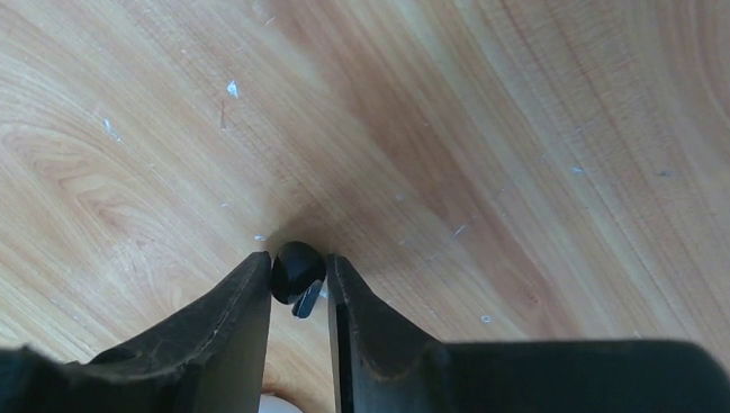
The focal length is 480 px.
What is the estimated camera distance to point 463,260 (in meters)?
0.145

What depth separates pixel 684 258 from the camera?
138 millimetres

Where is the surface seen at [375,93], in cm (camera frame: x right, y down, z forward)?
(0.2, -2.7, 11.8)

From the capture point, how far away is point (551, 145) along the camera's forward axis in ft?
0.403

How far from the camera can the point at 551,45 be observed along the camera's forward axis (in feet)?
0.359

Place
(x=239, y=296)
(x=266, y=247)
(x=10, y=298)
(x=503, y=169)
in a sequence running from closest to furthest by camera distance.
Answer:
(x=239, y=296) → (x=503, y=169) → (x=266, y=247) → (x=10, y=298)

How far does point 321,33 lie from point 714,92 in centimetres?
8.8

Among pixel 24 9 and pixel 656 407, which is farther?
pixel 24 9

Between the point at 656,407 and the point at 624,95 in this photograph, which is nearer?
the point at 656,407

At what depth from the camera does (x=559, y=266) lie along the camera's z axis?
5.64 inches

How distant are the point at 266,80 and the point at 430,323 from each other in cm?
9.4

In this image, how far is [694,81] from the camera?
0.367 feet

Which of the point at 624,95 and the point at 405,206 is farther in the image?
the point at 405,206

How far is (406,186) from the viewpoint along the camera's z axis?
0.434 feet

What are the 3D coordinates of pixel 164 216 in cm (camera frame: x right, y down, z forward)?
(-6.3, 0.3, 14.6)

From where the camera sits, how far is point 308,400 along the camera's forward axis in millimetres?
191

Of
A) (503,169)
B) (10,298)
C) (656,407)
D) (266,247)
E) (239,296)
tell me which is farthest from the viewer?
(10,298)

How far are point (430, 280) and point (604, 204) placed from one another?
5.2 cm

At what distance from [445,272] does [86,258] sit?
0.122 metres

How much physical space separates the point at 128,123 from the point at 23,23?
3.5 cm

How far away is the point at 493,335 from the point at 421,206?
5.6cm

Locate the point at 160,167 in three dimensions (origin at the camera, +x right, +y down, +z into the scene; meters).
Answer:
(-0.060, -0.011, 0.135)

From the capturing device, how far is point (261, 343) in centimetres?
12.5
